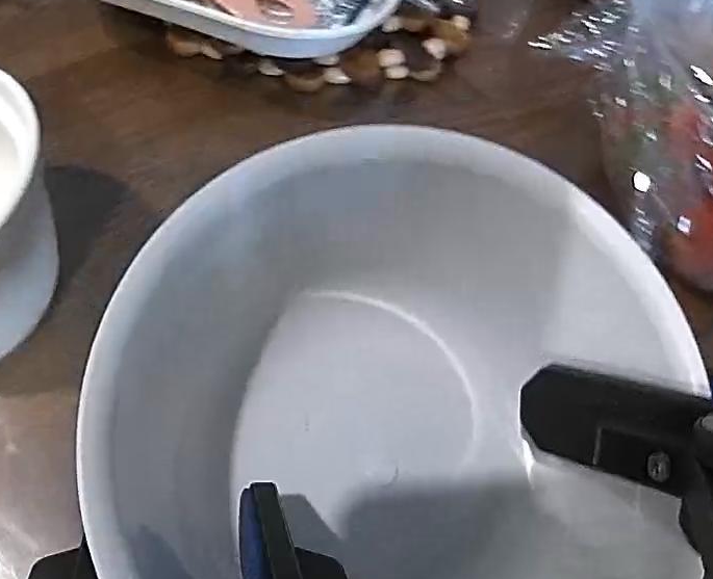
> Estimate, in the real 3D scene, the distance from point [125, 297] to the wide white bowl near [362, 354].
Estimated: 6 cm.
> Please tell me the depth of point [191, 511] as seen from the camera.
About 11 cm.
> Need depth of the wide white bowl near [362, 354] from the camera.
14 cm from the camera.
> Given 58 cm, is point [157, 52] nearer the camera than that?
yes
